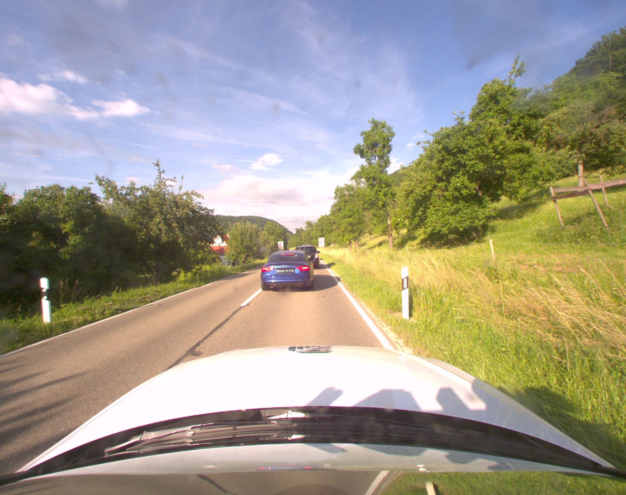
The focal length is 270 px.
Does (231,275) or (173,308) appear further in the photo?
(231,275)

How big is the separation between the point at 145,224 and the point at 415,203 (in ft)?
55.0

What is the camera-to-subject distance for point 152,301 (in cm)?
816

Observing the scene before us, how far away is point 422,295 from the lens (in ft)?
19.9

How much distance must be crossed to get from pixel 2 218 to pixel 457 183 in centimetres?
1712

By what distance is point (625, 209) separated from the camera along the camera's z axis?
8725 millimetres

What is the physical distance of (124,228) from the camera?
38.3 feet

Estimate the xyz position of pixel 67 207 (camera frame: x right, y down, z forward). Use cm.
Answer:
(-804, -129, 848)

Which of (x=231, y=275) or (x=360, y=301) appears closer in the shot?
(x=360, y=301)

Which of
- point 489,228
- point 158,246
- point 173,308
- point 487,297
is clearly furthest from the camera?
point 158,246

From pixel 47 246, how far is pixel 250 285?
647 cm

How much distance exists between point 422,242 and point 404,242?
13.9ft

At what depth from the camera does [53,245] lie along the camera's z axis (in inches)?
315

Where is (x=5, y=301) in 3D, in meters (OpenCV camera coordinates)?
(-9.79, 1.68, 8.22)

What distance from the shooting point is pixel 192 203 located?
15.3 m

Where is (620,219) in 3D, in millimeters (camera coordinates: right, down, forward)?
(9337, -834, 8306)

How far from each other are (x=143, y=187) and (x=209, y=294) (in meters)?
10.5

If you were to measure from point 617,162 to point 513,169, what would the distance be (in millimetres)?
13720

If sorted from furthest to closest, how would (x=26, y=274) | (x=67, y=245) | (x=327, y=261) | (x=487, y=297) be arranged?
(x=327, y=261) → (x=67, y=245) → (x=26, y=274) → (x=487, y=297)

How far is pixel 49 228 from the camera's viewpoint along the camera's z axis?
357 inches

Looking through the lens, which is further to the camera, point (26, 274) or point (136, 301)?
point (26, 274)

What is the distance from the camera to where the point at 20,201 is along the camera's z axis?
8282 mm

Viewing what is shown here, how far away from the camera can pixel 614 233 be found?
756cm
